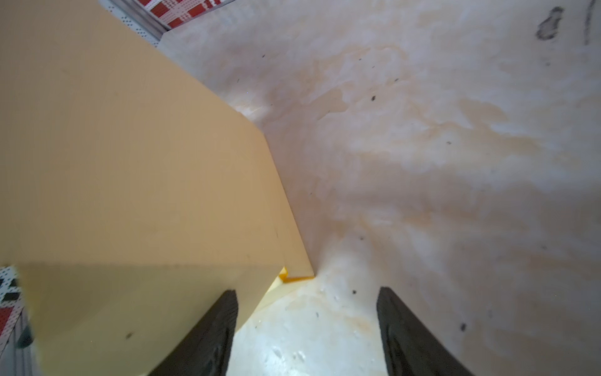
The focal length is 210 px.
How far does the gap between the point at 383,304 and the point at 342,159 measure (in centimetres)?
10.7

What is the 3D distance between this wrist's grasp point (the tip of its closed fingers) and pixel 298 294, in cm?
7.0

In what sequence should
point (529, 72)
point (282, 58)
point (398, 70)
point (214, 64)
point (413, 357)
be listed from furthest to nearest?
point (214, 64)
point (282, 58)
point (398, 70)
point (529, 72)
point (413, 357)

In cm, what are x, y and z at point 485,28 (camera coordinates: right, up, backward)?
(12.5, 10.0, -14.5)

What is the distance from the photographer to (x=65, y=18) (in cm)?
9.2

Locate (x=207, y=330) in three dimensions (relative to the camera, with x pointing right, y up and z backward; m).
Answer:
(-0.032, -0.045, -0.068)

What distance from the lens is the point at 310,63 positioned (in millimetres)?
227

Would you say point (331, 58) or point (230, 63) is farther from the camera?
point (230, 63)

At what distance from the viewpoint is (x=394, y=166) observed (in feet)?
0.492

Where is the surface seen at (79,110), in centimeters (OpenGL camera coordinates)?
(-7.8, 2.4, -7.3)

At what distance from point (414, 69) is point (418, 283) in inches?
5.67

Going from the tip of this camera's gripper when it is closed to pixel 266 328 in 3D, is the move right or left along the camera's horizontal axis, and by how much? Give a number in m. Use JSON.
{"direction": "left", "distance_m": 0.028}

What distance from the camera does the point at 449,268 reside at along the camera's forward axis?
0.387 feet

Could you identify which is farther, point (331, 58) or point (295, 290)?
point (331, 58)

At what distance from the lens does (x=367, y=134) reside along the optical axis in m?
0.168

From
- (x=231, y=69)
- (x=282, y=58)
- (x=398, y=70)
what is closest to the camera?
(x=398, y=70)

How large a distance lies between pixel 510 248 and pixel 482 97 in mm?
87

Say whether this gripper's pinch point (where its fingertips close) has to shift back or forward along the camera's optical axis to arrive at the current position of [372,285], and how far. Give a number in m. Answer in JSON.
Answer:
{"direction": "forward", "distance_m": 0.041}

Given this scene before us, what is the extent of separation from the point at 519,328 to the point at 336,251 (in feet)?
0.317

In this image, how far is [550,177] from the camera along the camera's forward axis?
10.8 centimetres

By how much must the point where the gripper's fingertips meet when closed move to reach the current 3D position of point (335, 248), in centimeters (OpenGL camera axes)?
(2.4, 0.6, -6.0)

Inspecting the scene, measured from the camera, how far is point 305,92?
219 millimetres

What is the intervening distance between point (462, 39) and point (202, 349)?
222 millimetres

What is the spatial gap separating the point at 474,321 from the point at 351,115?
148mm

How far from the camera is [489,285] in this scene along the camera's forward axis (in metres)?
0.108

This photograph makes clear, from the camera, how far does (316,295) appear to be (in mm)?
152

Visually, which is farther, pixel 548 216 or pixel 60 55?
pixel 548 216
